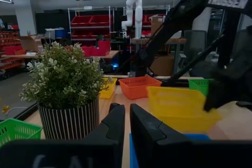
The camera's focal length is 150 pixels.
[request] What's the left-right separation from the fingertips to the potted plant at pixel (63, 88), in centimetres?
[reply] left: 10.7 centimetres
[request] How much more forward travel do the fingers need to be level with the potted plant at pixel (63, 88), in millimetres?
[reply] ~161 millimetres
